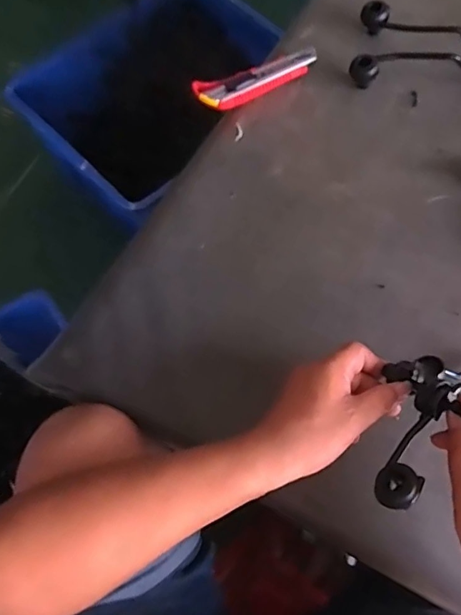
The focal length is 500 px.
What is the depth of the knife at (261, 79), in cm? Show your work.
Edges: (193, 94), (316, 59)
Real size parallel to the image plane ≈ 15.2 cm
Size in the image = sqrt((316 - 193)^2 + (94 - 59)^2) = 128 px
Depth = focal length * real size / size in the image = 500 * 15.2 / 128 = 59.4 cm
